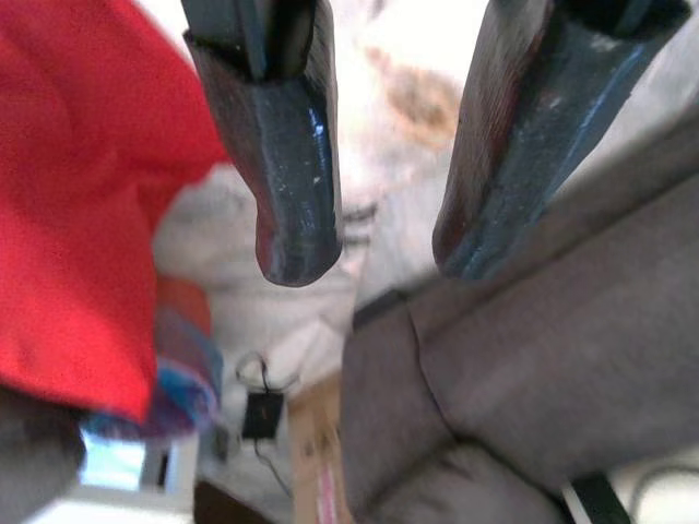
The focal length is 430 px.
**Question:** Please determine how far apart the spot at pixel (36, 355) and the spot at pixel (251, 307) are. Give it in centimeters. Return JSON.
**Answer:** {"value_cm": 63.1}

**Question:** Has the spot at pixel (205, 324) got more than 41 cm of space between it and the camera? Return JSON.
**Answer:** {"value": true}

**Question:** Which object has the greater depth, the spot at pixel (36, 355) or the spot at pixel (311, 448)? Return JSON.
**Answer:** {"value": "spot at pixel (311, 448)"}

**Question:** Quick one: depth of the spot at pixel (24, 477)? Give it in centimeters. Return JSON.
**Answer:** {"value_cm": 37.8}

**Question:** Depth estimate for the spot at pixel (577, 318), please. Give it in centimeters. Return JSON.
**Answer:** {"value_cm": 64.5}

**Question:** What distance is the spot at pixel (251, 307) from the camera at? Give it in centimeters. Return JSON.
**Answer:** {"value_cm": 100.5}

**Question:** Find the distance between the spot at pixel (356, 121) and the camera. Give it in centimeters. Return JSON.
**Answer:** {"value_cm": 76.5}

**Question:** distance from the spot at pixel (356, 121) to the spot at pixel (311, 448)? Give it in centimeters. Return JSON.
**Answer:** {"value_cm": 79.1}

